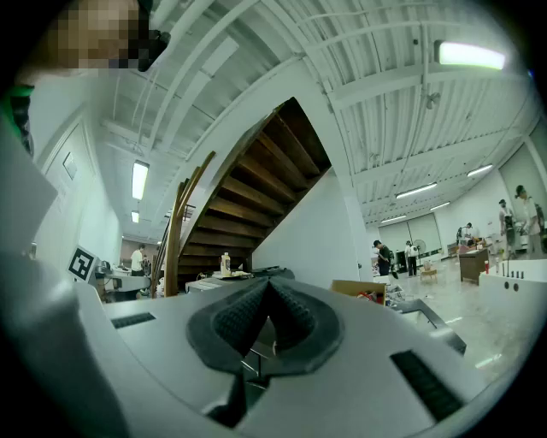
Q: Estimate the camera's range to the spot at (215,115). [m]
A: 1.122 metres or so.
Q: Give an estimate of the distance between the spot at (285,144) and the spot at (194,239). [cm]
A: It's about 162.5 centimetres.
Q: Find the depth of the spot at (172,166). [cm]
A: 172.2 centimetres.
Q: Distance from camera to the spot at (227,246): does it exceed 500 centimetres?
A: no
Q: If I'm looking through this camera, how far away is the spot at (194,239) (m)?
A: I'd estimate 1.529 metres.
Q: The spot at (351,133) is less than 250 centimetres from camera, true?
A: yes
